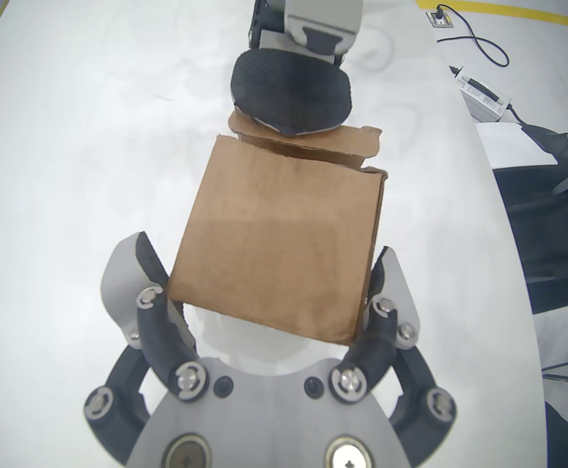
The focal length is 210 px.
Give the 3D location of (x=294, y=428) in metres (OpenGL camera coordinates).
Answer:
(0.006, -0.046, -0.049)

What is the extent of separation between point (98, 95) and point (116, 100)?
2.3 centimetres

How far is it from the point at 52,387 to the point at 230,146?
0.224 metres

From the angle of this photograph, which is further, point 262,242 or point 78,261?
point 78,261

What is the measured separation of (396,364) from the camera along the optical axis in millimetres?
79

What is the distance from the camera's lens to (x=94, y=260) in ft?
0.554

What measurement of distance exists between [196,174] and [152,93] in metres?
0.106

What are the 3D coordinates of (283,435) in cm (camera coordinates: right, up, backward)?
(0.3, -4.7, -4.8)

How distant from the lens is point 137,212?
0.178 m

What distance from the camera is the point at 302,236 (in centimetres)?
9.0

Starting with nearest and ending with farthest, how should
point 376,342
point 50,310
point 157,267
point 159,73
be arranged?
1. point 376,342
2. point 157,267
3. point 50,310
4. point 159,73

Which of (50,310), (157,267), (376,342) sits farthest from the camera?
(50,310)

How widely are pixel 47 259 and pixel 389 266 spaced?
25.8 centimetres

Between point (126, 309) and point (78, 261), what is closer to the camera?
point (126, 309)

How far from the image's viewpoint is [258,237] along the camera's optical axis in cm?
9.0

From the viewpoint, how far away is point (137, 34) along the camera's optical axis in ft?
0.729

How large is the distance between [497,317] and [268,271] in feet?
0.673

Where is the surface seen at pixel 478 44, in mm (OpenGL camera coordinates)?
(1042, 974, -921)

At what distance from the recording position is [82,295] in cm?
16.3

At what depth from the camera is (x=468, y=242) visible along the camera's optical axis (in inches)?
6.80

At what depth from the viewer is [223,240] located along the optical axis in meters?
0.090

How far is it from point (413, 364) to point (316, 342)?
88 mm

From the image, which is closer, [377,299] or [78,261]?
[377,299]
